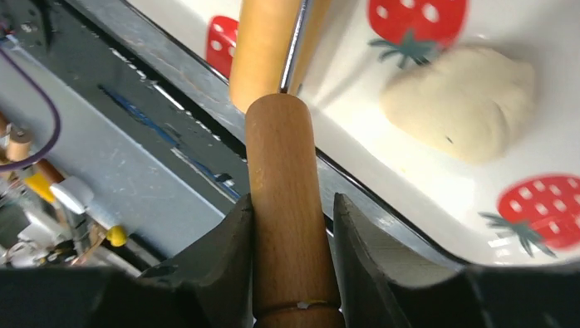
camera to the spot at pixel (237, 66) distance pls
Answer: approx. 7.3 inches
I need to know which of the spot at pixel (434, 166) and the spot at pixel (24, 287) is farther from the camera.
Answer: the spot at pixel (434, 166)
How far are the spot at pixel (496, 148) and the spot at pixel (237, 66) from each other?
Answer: approx. 5.4 inches
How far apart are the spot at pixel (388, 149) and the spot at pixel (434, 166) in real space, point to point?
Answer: approx. 1.1 inches
